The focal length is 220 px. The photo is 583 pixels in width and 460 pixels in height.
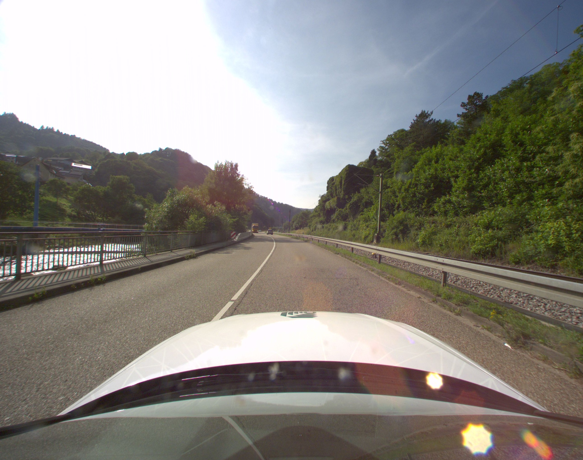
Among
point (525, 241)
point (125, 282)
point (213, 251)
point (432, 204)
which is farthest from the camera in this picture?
point (432, 204)

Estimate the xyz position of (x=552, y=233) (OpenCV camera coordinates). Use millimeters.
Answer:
(9950, 163, 8451)

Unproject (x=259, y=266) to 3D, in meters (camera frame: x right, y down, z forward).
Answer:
(-1.53, 1.57, 9.22)

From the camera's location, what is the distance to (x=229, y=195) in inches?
1633

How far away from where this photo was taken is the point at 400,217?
65.7ft

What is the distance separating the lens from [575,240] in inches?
308

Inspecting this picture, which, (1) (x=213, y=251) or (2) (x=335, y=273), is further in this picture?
(1) (x=213, y=251)

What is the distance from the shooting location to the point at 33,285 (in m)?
5.17

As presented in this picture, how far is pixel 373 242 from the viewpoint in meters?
24.0

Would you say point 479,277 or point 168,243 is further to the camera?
point 168,243

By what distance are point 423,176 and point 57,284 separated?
2446cm

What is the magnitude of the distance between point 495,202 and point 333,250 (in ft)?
36.3

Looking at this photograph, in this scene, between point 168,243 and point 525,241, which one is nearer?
point 525,241

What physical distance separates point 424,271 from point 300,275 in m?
4.60

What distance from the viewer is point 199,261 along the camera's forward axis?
10.6 meters

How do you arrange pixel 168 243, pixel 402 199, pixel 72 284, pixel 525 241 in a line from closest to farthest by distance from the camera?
pixel 72 284 < pixel 525 241 < pixel 168 243 < pixel 402 199

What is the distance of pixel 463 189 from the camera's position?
16034 millimetres

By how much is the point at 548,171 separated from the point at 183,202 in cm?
2676

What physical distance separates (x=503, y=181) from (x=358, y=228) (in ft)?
56.6

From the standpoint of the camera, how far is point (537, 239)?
341 inches

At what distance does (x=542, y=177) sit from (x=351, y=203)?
28221 mm

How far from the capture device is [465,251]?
12.1m

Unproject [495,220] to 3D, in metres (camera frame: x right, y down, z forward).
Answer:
(10.47, -0.43, 11.44)
